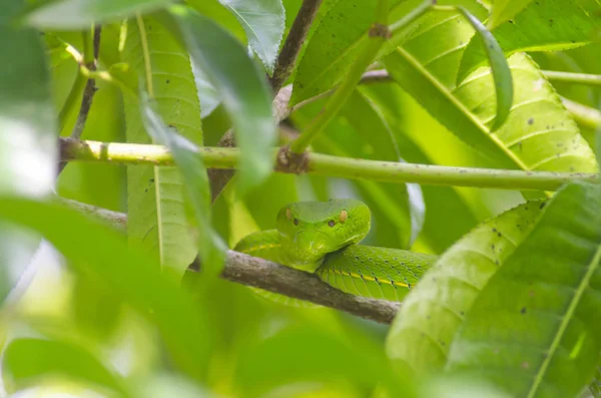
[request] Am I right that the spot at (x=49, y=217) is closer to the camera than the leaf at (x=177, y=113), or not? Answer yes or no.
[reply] yes
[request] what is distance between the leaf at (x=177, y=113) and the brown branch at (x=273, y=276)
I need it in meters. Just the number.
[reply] 0.064
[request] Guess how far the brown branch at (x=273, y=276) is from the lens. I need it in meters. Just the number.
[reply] 0.341
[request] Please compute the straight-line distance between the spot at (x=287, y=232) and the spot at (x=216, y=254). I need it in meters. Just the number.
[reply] 0.207
